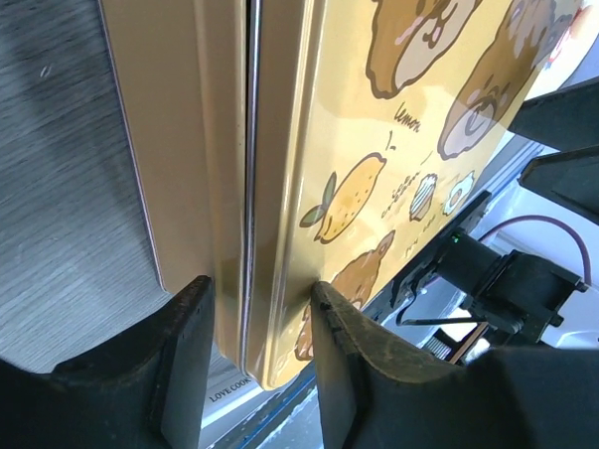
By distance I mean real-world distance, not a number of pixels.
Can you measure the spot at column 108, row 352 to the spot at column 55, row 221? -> I'd say 7.7 centimeters.
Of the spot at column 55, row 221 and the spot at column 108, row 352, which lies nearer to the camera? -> The spot at column 108, row 352 is closer.
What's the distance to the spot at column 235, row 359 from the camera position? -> Roughly 16.3 centimeters from the viewpoint.
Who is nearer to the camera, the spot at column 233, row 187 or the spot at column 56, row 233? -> It's the spot at column 233, row 187.
